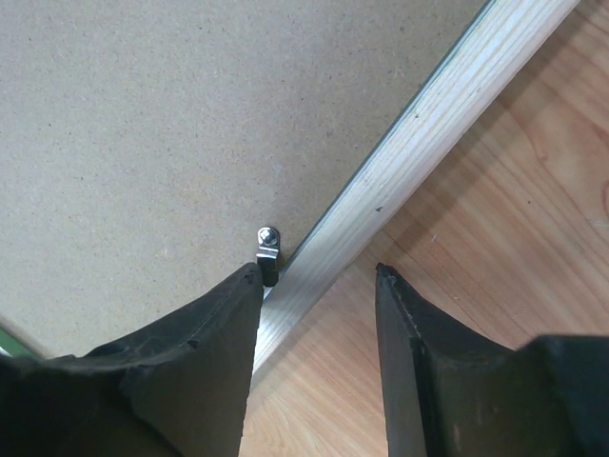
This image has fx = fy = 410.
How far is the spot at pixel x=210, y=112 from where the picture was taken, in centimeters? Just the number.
13.5

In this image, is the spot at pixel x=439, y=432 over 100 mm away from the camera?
no

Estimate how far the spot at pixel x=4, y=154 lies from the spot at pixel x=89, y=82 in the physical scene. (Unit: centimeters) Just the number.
5.5

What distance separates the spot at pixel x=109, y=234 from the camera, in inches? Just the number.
6.5

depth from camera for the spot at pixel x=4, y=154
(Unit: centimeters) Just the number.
16.9

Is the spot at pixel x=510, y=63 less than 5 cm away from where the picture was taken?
no

